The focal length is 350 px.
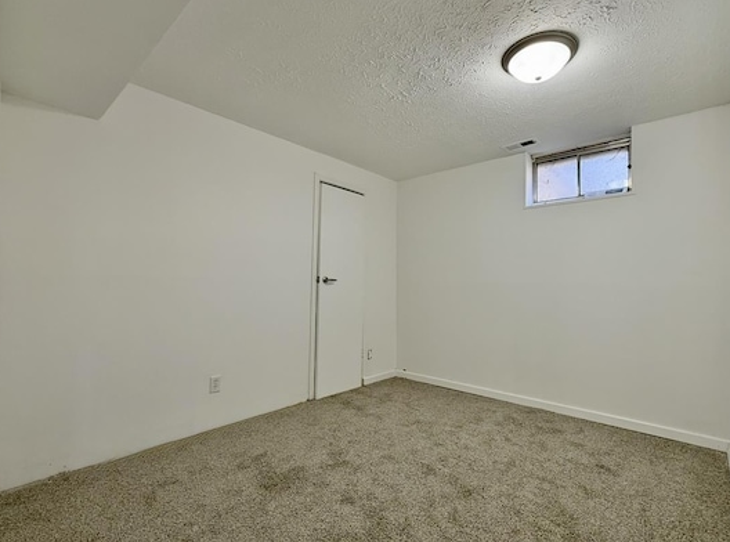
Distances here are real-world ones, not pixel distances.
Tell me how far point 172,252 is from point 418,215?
258 cm

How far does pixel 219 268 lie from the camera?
277 centimetres

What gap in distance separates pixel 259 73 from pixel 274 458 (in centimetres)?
236

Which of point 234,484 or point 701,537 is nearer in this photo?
point 701,537

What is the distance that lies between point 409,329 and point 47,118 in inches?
136

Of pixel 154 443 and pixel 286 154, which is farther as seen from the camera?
pixel 286 154

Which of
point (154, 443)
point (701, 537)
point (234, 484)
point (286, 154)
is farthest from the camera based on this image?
point (286, 154)

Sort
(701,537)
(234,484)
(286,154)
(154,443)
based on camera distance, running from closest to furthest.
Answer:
(701,537) → (234,484) → (154,443) → (286,154)

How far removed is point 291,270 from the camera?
10.6ft

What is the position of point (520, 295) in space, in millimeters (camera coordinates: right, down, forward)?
(1492, 234, 3257)

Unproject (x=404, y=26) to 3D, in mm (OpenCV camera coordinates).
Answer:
(201, -1192, 1734)

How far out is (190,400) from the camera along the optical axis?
8.51 ft

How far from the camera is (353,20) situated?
171 cm

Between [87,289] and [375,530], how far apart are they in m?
2.09

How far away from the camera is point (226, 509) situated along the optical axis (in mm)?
1724

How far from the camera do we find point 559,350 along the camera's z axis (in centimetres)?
298

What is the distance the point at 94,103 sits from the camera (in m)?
2.07

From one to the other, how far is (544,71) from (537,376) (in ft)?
8.14

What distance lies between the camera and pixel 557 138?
2.94m

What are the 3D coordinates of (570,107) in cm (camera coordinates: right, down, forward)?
(146, -116, 241)

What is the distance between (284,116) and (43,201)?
1556 millimetres

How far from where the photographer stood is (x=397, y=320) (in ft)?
14.1
